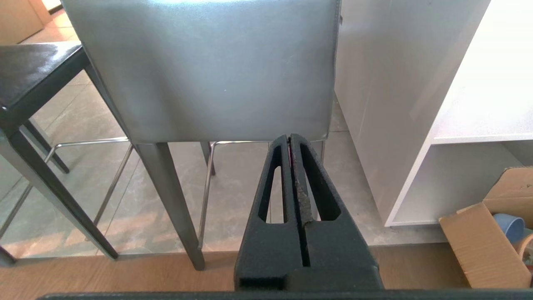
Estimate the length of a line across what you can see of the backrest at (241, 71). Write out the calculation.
Physical size ≈ 35.3 cm
Opposite edges: (97, 71), (334, 71)
Size in the image = 334 − 97 = 237 px
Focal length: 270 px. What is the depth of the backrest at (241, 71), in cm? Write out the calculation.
Distance = focal length × physical size / size in the image = 270 × 35.3 / 237 = 40.2 cm
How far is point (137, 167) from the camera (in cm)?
117.3
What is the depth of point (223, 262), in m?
0.849
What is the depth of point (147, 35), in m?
0.355
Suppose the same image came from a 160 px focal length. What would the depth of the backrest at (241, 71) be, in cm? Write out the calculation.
Distance = focal length × physical size / size in the image = 160 × 35.3 / 237 = 23.8 cm
